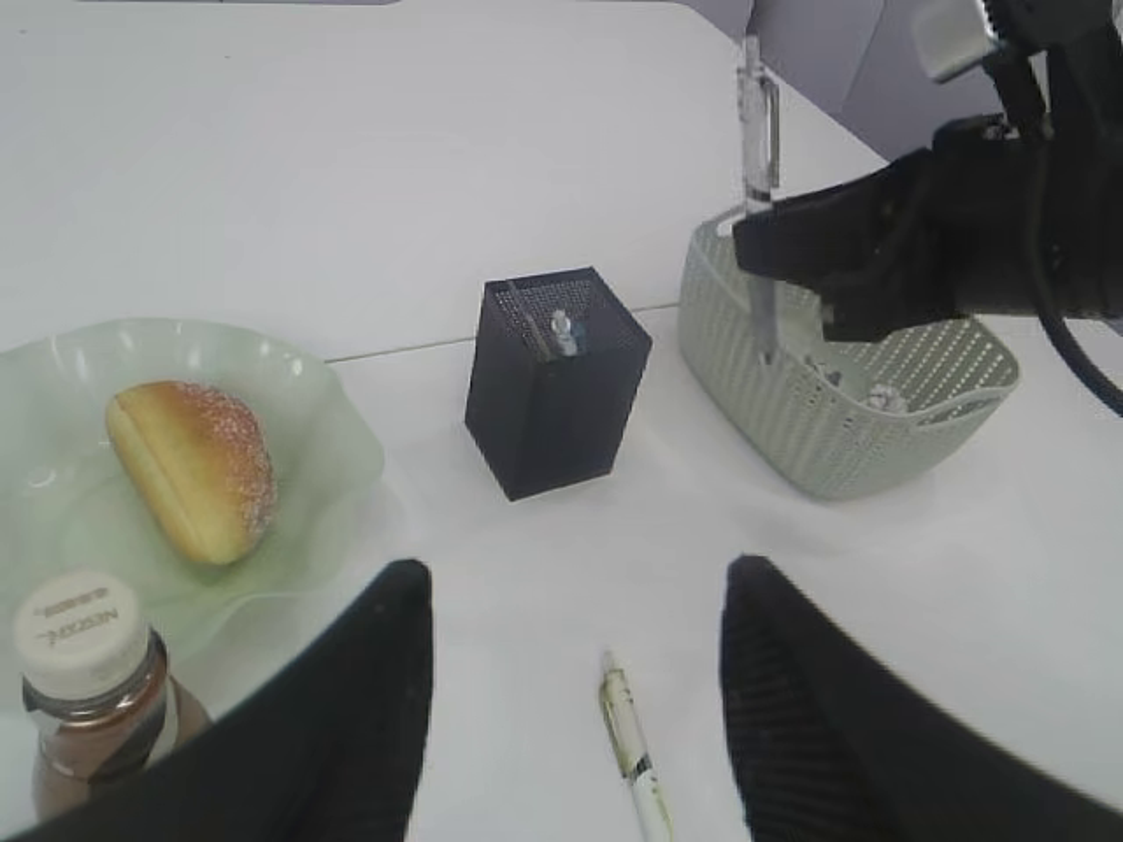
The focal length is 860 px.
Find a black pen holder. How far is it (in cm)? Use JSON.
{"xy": [564, 349], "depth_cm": 44.3}
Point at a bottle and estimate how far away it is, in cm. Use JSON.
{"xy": [107, 706], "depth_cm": 24.2}
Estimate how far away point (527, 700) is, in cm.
41.8
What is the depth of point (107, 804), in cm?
6.5
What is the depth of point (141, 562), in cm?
43.0
